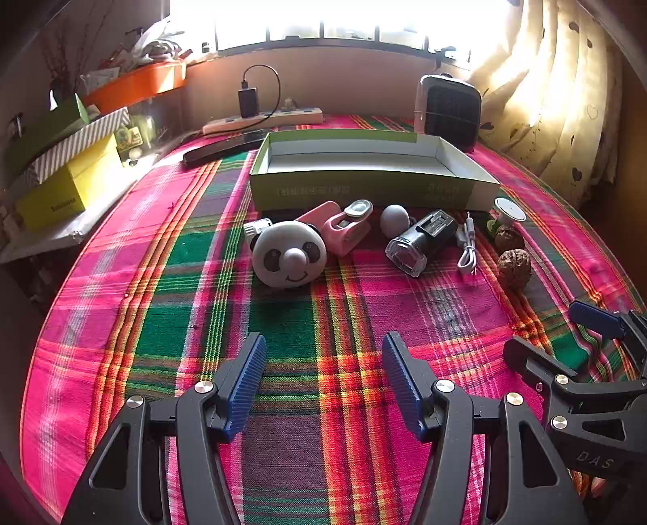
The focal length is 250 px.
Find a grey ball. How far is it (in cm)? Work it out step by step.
Position in the image: (394, 220)
Endpoints: (380, 227), (408, 213)
Apparent span = sqrt((408 - 380)^2 + (227 - 213)^2) = 31 px
True span ≈ 2.2 cm
Depth = focal length * true span / apparent span = 250 * 2.2 / 31 = 17.7 cm
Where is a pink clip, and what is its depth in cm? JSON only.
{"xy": [344, 225], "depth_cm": 16.4}
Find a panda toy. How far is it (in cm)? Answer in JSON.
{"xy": [289, 254], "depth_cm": 13.6}
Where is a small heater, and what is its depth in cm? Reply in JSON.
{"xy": [449, 108], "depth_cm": 29.7}
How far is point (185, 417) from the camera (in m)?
0.057
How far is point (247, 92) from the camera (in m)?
0.391
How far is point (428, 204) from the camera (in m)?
0.207
